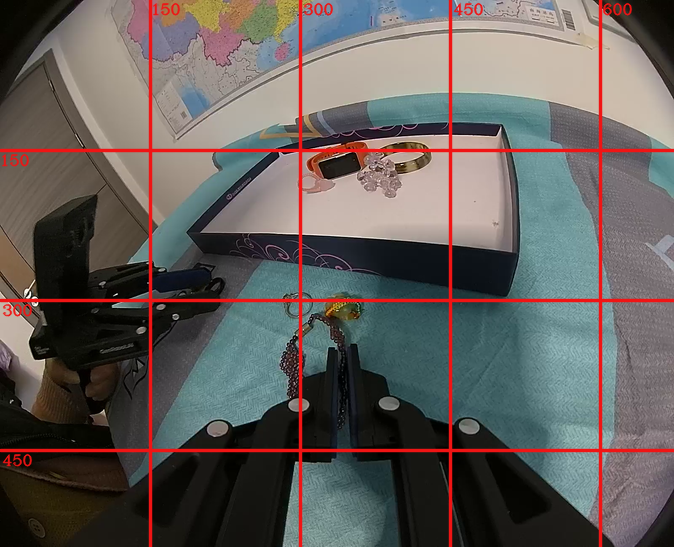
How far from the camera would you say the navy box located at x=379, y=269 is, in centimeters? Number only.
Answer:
14.9
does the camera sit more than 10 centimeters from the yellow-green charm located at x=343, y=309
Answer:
yep
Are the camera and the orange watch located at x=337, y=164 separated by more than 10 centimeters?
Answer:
yep
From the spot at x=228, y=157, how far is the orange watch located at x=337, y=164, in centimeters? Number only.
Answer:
41.6
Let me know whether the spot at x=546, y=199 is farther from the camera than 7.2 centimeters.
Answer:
yep
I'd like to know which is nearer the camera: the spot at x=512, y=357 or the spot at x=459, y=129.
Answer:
spot at x=512, y=357
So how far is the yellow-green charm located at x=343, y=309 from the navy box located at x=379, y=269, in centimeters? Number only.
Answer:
3.2
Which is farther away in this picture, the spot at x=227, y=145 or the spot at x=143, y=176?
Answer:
spot at x=143, y=176
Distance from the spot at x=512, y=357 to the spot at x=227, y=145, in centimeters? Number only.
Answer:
65.2
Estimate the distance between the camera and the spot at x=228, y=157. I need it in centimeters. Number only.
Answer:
51.1
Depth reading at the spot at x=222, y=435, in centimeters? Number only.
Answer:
6.1
